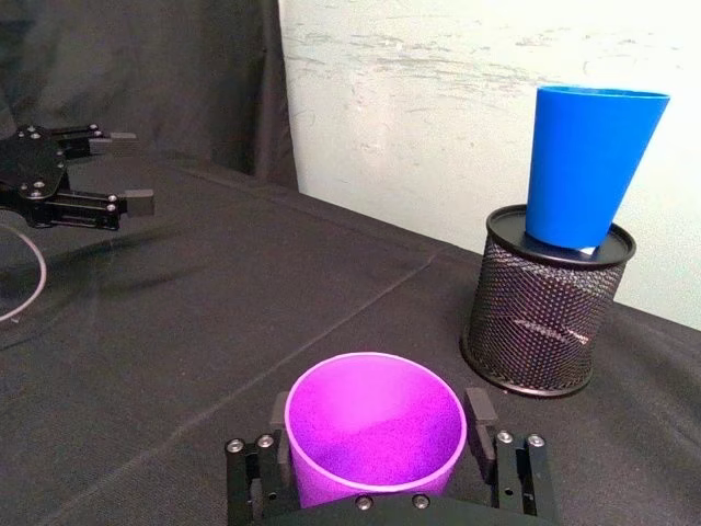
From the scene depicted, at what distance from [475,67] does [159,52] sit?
52.4cm

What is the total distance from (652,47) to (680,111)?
0.269 ft

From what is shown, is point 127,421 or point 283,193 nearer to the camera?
point 127,421

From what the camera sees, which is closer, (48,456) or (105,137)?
(48,456)

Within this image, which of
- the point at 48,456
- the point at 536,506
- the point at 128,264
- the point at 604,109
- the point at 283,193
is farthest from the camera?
the point at 283,193

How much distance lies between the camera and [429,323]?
1.105ft

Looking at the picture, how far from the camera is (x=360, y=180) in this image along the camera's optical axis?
90.1 centimetres

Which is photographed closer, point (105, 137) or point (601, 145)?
point (601, 145)

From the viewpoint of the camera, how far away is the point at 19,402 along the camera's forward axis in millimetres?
255

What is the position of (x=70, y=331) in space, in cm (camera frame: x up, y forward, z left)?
(-5.0, 31.6, 20.6)

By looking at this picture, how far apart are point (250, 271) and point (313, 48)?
0.639m

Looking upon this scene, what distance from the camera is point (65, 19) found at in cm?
62.9

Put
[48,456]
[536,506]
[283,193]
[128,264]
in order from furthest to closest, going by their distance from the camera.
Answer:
[283,193]
[128,264]
[48,456]
[536,506]

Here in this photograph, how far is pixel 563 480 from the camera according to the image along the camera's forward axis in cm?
21.8

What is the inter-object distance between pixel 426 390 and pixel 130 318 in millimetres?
264

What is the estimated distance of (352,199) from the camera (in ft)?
3.085

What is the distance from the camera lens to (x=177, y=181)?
0.632m

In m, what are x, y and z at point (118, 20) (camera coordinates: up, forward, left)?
(0.384, 0.674, 0.364)

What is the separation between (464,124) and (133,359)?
60.4 centimetres

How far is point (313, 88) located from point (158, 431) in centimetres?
81.0

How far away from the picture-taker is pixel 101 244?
44.3 cm

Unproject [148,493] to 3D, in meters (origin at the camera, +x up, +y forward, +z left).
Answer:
(-0.111, 0.206, 0.097)

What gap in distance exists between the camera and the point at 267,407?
0.257 meters
